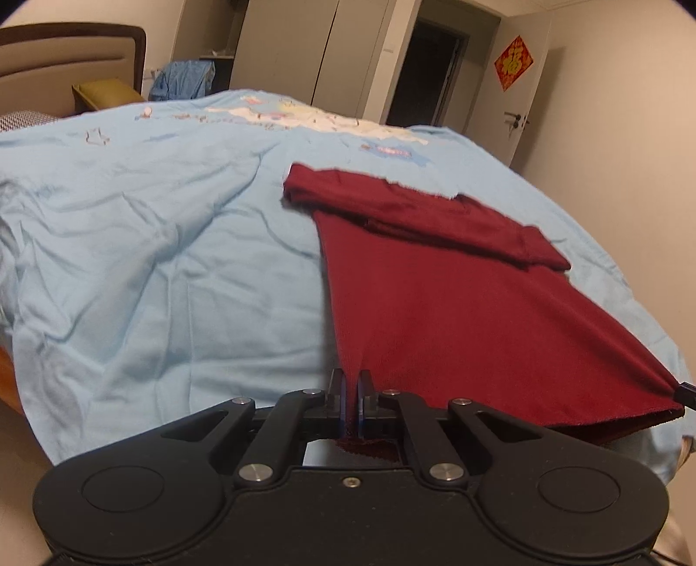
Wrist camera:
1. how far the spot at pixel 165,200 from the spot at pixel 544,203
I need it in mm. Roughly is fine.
I'd say 1000 mm.
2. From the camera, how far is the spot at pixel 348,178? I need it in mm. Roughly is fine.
Roughly 504 mm from the viewpoint.
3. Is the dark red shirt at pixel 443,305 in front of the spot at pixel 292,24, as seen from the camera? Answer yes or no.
Yes
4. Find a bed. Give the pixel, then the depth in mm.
152,269, 247 mm
